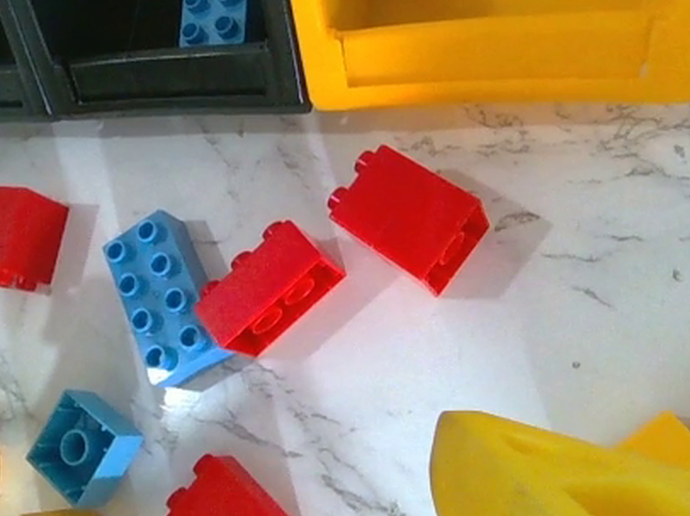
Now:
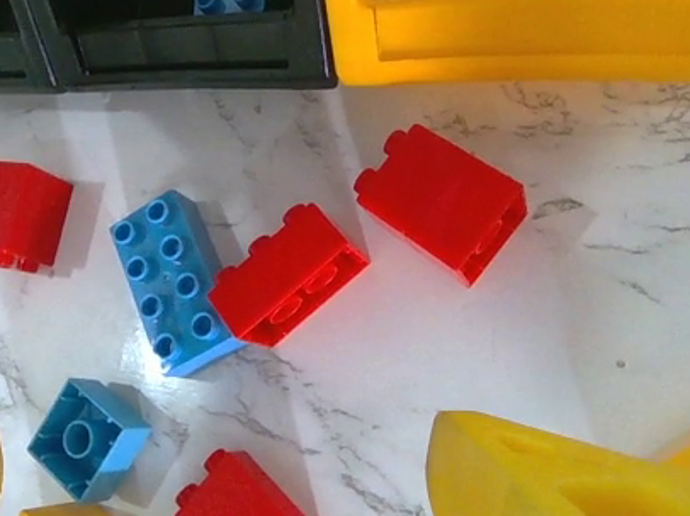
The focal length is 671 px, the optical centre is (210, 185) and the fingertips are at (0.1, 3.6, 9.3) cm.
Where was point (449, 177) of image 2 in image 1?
[413, 193]
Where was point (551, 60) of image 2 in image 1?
[503, 84]
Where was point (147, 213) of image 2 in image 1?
[137, 232]
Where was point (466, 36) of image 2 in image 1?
[426, 63]
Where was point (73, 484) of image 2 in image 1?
[70, 490]
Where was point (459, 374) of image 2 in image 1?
[429, 377]
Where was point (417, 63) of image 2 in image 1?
[383, 89]
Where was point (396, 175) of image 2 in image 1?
[366, 193]
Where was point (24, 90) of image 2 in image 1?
[22, 119]
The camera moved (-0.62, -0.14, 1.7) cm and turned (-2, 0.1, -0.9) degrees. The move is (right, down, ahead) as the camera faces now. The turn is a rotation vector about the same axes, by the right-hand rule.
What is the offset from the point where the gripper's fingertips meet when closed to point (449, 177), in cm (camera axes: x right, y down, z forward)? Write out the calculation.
Same point in image 1: (413, 193)
Lens distortion: small
With the camera's turn undone = (413, 193) rotated by (2, -0.1, 0.9) degrees = (412, 173)
Disparity in x = 412 − 449 = -37 px
Pixels from centre = 412 − 210 = 202 px
Depth = (focal length × move right − pixels from centre × move ahead) ÷ disparity = (671 × (-0.62) − 202 × 1.7) ÷ (-37) = (-416.02 − 343.4) ÷ (-37) = -759.42 ÷ (-37) = 20.5 cm
Right of the camera = (x − centre x) × depth ÷ focal length = (449 − 210) × 20.5 ÷ 671 = 7.3 cm
Down from the camera = (y − centre y) × depth ÷ focal length = (177 − 185) × 20.5 ÷ 671 = -0.2 cm
From the fingertips = (right, down, depth) − fingertips = (7.3, -0.2, 20.5) − (0.1, 3.6, 9.3) = (7.2, -3.8, 11.2) cm
Between the fingers? no
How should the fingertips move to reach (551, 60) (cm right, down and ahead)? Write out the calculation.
Same point in image 1: (503, 84)
Lens distortion: small
With the camera's turn undone = (503, 84) rotated by (2, -0.1, 0.9) degrees = (505, 65)
Disparity in x = 505 − 551 = -46 px
Pixels from centre = 505 − 210 = 295 px
Depth = (focal length × move right − pixels from centre × move ahead) ÷ disparity = (671 × (-0.62) − 295 × 1.7) ÷ (-46) = (-416.02 − 501.5) ÷ (-46) = -917.52 ÷ (-46) = 19.9 cm
Right of the camera ≈ 10.2 cm
Down from the camera ≈ -3.8 cm
From the fingertips = (right, down, depth) − fingertips = (10.2, -3.8, 19.9) − (0.1, 3.6, 9.3) = (10.1, -7.4, 10.6) cm
Between the fingers? no
